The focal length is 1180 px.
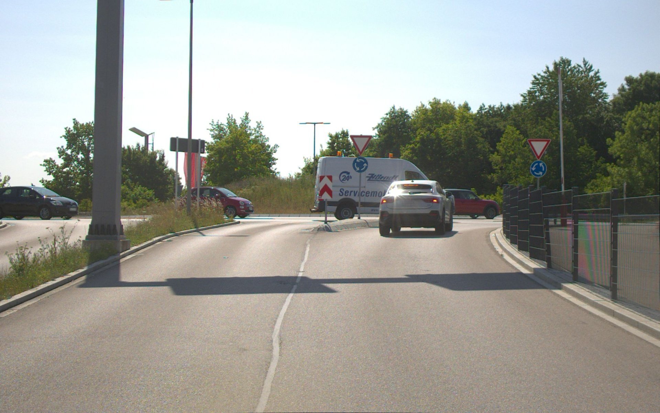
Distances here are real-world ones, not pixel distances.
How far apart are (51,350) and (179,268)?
10.0m

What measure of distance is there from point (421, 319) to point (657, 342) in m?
2.83

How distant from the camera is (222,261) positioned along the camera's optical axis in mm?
22966

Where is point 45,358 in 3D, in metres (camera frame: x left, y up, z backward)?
(2.58, -1.41, -10.77)

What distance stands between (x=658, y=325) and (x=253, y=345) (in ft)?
13.6

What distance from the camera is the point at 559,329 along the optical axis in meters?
12.3

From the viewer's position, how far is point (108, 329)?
503 inches

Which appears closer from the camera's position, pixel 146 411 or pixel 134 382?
pixel 146 411

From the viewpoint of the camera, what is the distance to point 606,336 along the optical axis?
11.7 meters

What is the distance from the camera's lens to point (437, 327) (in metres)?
12.6

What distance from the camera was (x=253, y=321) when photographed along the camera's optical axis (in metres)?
13.4

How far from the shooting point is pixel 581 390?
8.86m

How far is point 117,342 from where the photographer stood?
11.7 m

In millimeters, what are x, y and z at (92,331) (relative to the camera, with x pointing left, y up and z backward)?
(2520, -1374, -12642)

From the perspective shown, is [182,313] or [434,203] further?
[434,203]

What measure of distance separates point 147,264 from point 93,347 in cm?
1085

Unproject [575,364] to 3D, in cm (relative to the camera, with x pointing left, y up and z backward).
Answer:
(-211, -137, -1004)

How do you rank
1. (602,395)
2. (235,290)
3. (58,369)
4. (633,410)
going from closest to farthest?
(633,410) < (602,395) < (58,369) < (235,290)

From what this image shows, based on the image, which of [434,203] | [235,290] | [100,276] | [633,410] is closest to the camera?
[633,410]

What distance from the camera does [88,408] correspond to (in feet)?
27.0

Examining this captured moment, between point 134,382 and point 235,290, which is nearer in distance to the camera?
point 134,382

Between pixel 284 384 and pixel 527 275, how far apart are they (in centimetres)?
1045

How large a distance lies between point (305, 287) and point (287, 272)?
281 centimetres
